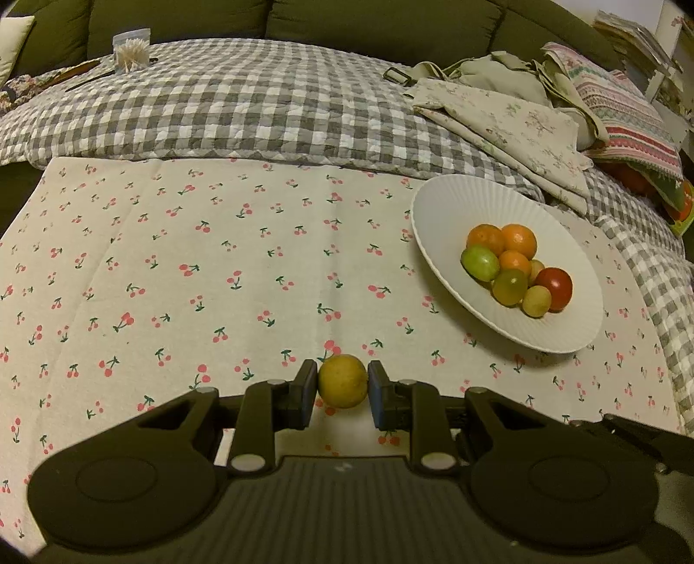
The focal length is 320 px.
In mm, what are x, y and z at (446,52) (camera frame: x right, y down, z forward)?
(255, -588, 604)

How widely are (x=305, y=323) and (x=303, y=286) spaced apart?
0.032 m

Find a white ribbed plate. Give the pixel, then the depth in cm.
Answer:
(451, 217), 29.0 cm

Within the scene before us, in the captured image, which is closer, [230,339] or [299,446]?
[299,446]

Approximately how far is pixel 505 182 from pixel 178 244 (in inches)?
14.75

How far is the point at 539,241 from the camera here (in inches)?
11.86

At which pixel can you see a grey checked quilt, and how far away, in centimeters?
(243, 109), 31.3 centimeters

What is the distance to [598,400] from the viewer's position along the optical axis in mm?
214

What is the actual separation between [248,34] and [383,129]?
0.593 m

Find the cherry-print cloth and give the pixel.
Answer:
[217, 269]

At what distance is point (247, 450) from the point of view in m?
0.065

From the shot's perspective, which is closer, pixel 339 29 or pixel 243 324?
pixel 243 324

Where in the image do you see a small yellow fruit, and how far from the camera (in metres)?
(343, 381), 0.140 metres

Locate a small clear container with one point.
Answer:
[130,48]

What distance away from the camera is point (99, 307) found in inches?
7.71

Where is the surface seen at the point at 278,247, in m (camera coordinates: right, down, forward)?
(-0.052, -0.036, 0.258)

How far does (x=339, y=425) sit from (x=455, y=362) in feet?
0.319

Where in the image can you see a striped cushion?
(620, 109)

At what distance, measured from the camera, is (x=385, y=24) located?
575mm

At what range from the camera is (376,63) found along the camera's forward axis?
1.926 ft

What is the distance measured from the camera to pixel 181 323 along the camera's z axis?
0.204 m

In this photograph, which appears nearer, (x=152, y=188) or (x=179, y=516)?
(x=179, y=516)

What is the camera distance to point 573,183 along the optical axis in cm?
37.1
